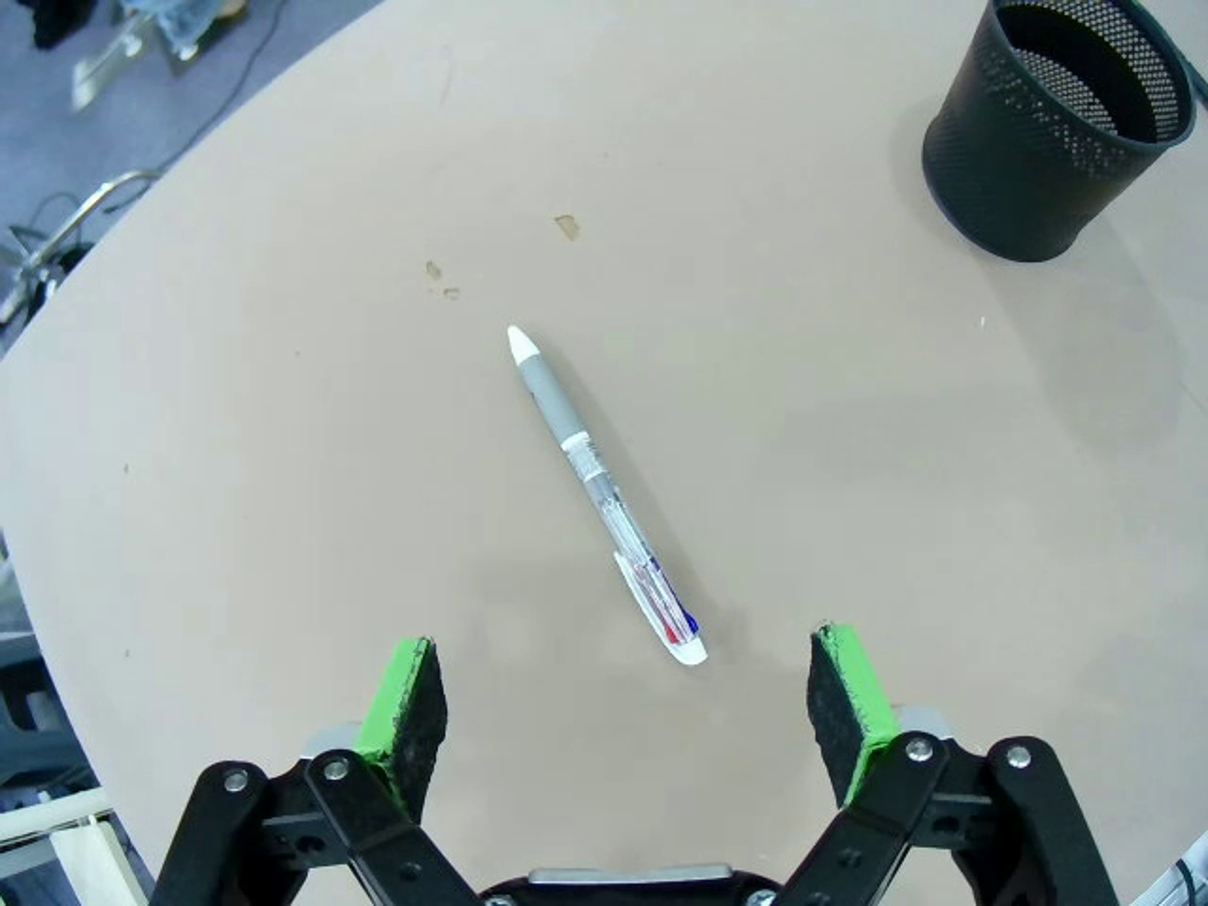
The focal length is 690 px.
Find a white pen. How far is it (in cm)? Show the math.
Location: (604, 495)
Opposite edges: (507, 332), (696, 663)
Span in the image = sqrt((696 - 507)^2 + (663 - 332)^2) = 381 px
Physical span ≈ 14.0 cm
Distance = focal length * physical span / span in the image = 690 * 14.0 / 381 = 25.4 cm
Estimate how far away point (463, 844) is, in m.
0.243
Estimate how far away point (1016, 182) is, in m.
0.192
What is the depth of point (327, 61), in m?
0.294
